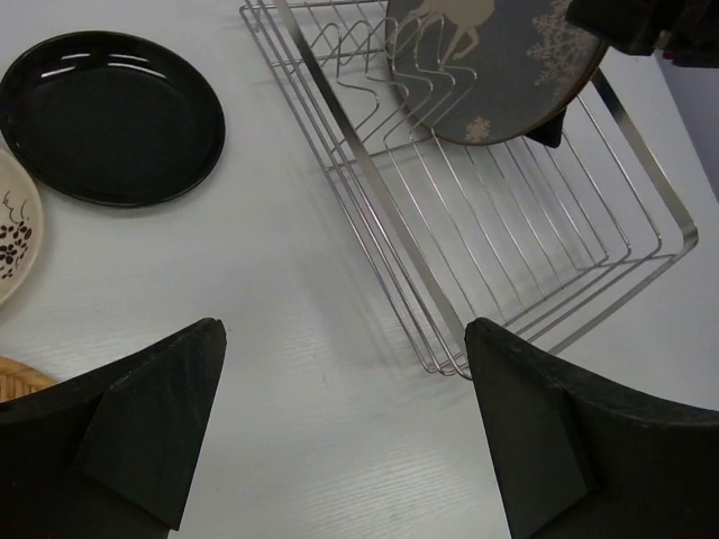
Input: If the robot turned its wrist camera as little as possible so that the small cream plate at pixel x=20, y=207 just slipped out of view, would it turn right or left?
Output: right
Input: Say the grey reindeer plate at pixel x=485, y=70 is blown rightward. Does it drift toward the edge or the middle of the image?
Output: the edge
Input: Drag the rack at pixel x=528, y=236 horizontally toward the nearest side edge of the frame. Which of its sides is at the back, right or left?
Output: left
